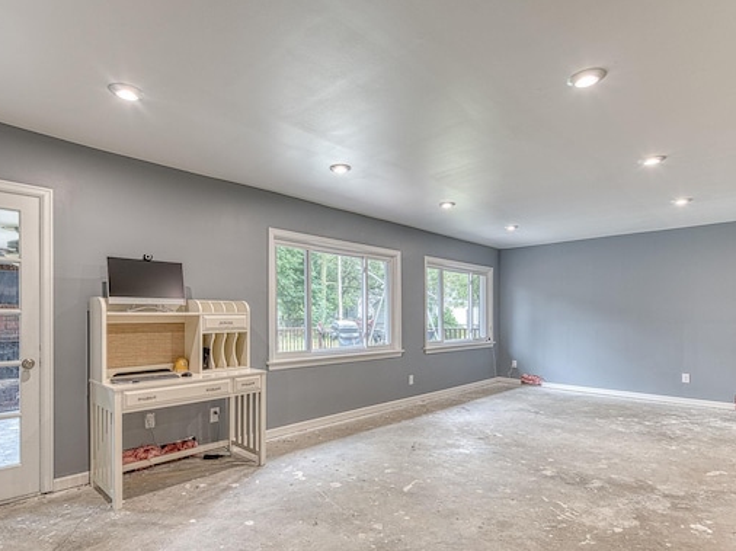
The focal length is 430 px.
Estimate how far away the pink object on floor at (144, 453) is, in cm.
333.9
